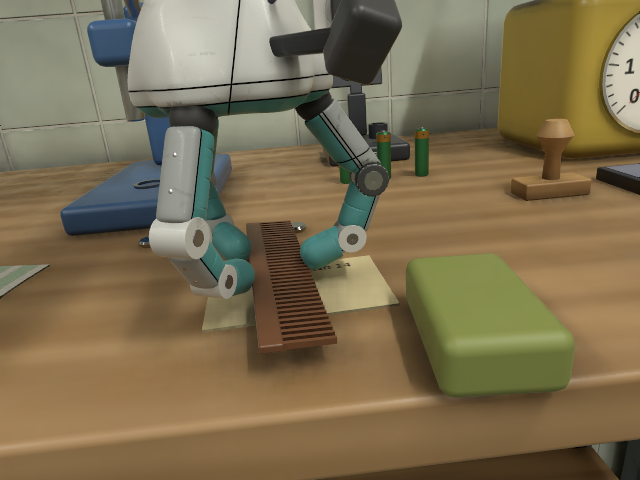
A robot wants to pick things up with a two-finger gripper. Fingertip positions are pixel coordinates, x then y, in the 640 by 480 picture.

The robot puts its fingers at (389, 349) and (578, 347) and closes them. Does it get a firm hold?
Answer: Yes

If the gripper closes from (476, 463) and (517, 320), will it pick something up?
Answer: No

